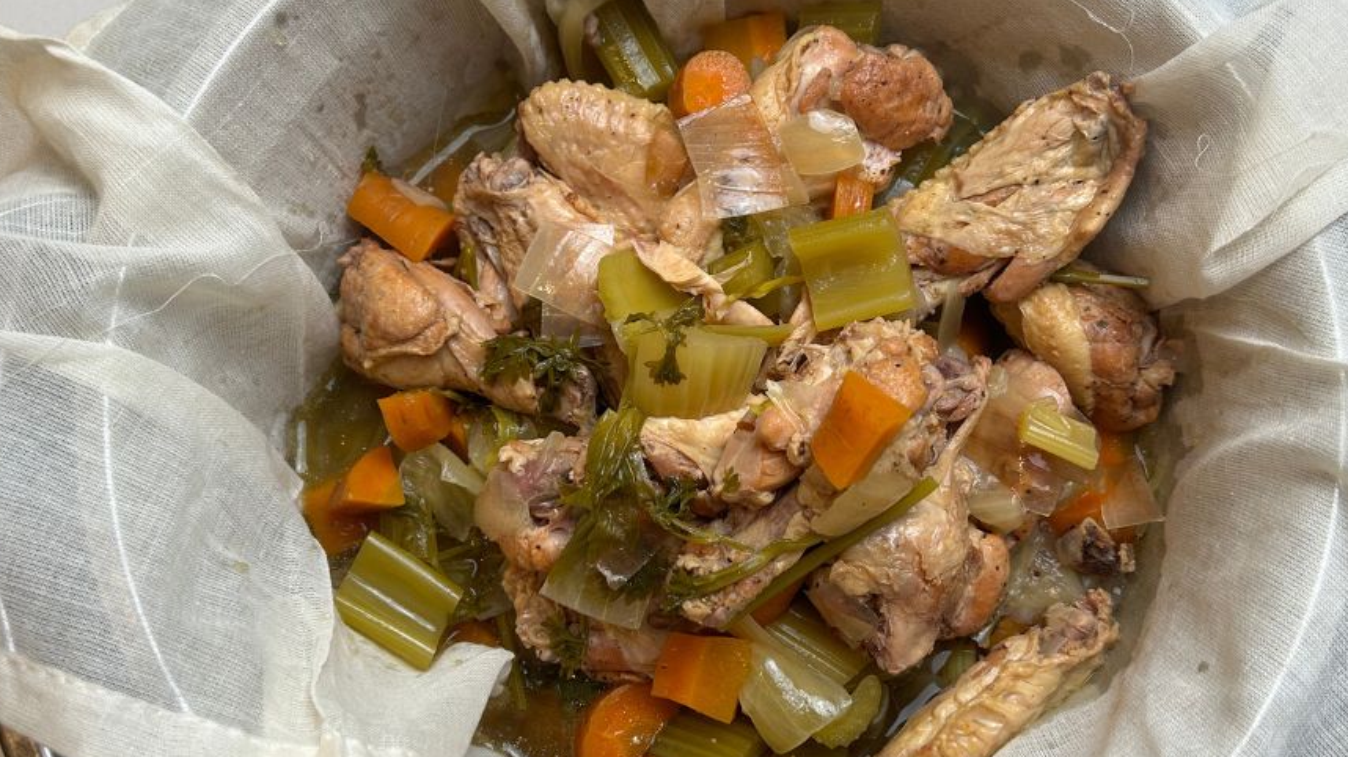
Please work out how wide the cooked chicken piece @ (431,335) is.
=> 3.2 cm
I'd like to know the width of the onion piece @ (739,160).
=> 2.4 cm
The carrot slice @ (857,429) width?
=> 1.6 cm
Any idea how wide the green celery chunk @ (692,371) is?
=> 2.4 cm
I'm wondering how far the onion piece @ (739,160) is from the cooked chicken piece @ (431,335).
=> 9.5 cm
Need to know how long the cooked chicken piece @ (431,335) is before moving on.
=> 7.6 cm
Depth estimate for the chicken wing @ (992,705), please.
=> 43.7 cm
